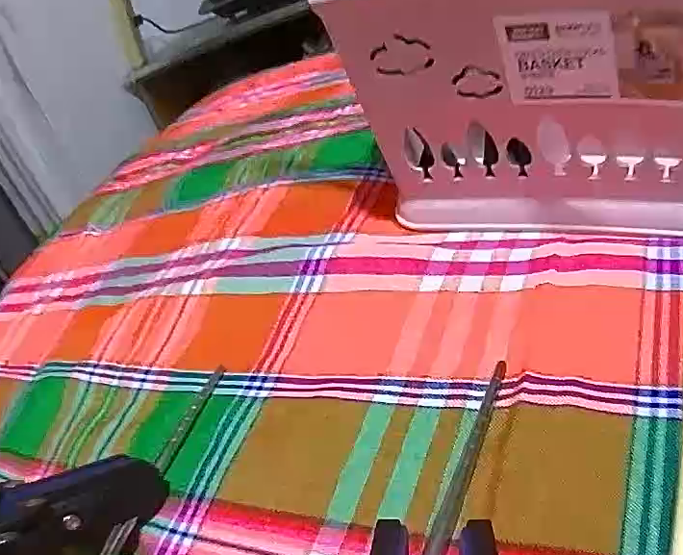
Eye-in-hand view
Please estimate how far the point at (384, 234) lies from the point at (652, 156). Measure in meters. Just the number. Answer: 0.120
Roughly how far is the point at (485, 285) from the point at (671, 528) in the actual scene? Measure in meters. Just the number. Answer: 0.112
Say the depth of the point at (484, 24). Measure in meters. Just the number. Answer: 0.182
